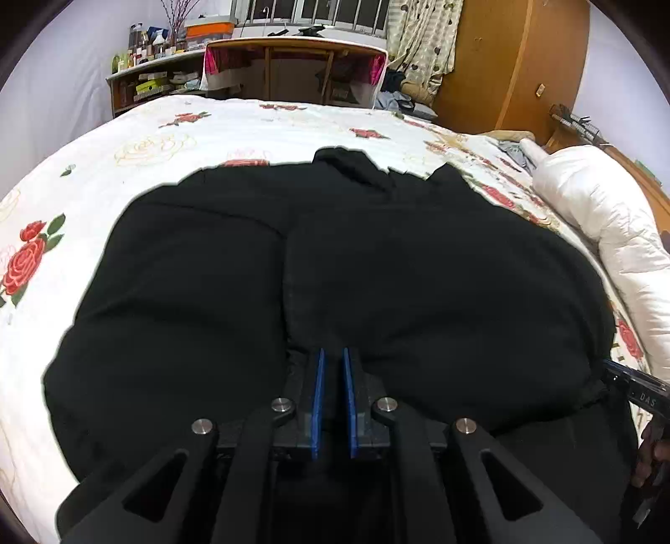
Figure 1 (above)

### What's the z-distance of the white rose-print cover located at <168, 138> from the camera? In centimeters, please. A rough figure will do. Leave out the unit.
39

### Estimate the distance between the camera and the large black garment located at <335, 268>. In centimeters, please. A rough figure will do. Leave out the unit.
14

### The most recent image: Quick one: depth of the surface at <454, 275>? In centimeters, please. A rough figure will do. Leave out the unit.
14

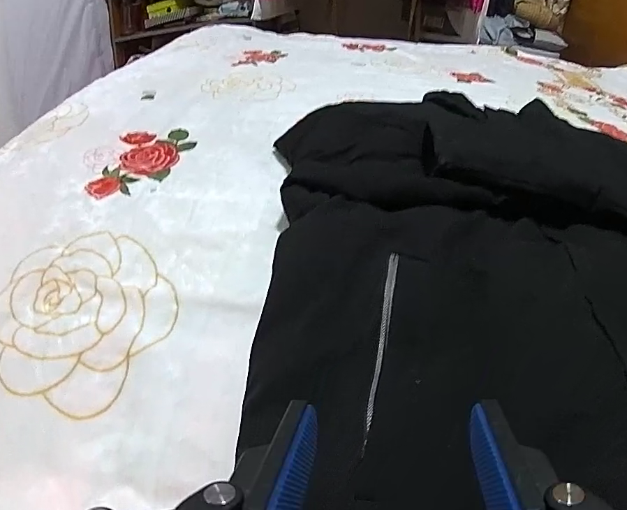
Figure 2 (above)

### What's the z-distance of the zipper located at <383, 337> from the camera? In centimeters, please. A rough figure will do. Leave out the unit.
25

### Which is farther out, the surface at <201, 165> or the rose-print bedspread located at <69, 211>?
surface at <201, 165>

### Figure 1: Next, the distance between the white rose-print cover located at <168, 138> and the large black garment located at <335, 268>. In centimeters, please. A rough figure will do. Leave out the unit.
52

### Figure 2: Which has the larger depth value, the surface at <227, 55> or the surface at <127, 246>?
surface at <227, 55>

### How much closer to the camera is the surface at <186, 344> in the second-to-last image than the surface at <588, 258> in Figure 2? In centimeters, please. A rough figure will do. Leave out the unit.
19

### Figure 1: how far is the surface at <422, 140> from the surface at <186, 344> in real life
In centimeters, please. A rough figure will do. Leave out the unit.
80

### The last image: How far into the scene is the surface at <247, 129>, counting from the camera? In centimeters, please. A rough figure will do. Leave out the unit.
59

